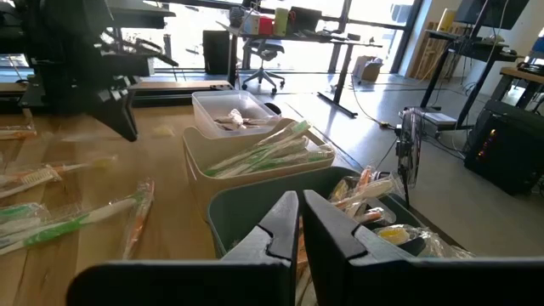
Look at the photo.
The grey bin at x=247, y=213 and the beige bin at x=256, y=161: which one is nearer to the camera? grey bin
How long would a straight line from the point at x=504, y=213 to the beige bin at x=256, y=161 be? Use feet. 7.2
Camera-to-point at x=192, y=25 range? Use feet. 11.2
